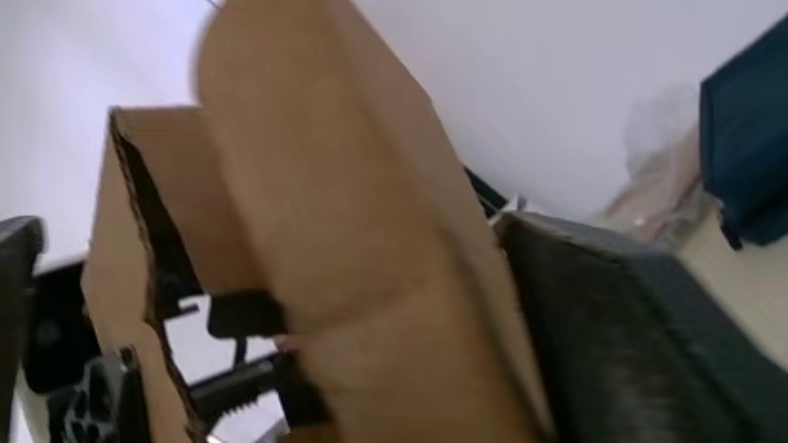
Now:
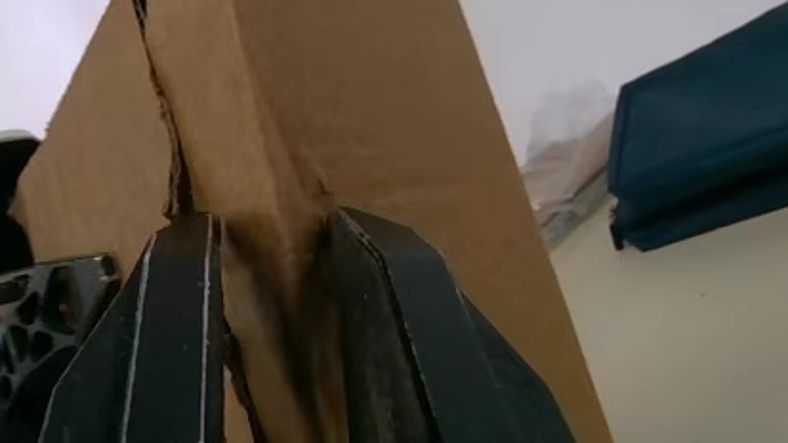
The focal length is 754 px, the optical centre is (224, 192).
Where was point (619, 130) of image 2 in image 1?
[706, 128]
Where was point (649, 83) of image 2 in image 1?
[728, 73]
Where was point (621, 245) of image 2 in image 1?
[738, 244]
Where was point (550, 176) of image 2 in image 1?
[653, 188]
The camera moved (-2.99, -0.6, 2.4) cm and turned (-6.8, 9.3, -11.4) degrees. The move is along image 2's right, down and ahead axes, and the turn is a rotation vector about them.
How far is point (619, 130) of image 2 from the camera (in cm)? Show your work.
Match in image 1: (706, 128)
Lens distortion: too large to triangulate
Estimated depth ~ 57.7 cm
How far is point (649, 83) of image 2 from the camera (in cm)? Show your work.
Match in image 1: (728, 73)
Lens distortion: too large to triangulate
Estimated depth ~ 59.9 cm
